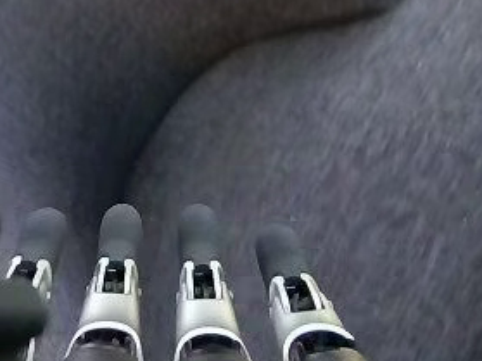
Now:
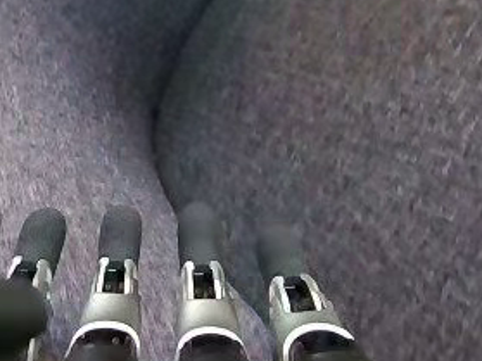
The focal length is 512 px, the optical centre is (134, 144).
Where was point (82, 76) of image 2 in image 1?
[44, 200]
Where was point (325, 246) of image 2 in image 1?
hidden
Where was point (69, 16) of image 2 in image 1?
[34, 155]
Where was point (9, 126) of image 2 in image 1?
out of view
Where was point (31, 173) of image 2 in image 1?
out of view
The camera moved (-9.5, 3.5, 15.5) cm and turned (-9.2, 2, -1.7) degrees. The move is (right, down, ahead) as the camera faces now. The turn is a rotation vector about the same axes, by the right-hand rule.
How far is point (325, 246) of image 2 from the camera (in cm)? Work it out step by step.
Match in image 1: hidden, so can't triangulate
Depth by eye ≈ 33.9 cm
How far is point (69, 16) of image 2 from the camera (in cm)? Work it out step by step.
Match in image 1: (34, 155)
Lens distortion: small
With the camera's turn undone = (34, 155) rotated by (9.2, -2, 1.7) degrees = (15, 69)
Shift in x = 15 - 69 = -54 px
Pixels from centre = 15 - 134 = -119 px
Depth = (focal length · move right - pixels from centre · move ahead) / shift = (512 · (-9.5) - (-119) · 15.5) / (-54) = (-4864 - (-1844.5)) / (-54) = -3019.5 / (-54) = 55.9 cm
